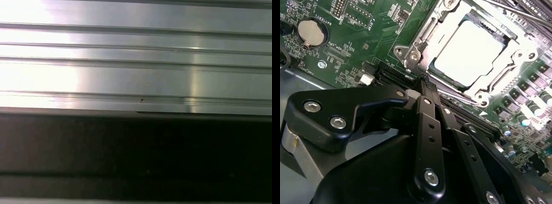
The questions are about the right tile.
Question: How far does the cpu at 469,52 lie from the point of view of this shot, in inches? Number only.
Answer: 5.7

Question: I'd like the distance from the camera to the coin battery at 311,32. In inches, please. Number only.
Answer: 5.5

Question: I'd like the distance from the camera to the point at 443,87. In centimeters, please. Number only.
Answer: 16.8

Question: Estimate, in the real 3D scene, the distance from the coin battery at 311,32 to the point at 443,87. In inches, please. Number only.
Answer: 4.7

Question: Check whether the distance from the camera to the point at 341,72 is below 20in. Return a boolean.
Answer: True

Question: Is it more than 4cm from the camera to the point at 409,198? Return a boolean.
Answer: True

